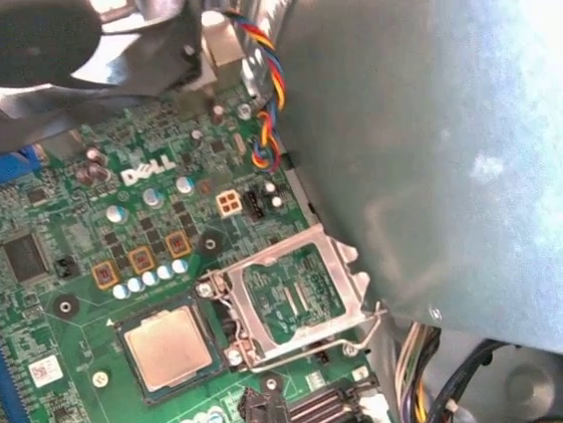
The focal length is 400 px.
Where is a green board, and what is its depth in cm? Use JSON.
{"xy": [64, 351], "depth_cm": 18.9}
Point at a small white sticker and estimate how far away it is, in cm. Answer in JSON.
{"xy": [44, 371], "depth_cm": 18.7}
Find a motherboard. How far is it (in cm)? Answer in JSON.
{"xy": [135, 280], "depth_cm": 18.6}
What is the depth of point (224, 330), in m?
0.197
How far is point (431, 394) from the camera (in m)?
0.216
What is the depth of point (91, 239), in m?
0.194
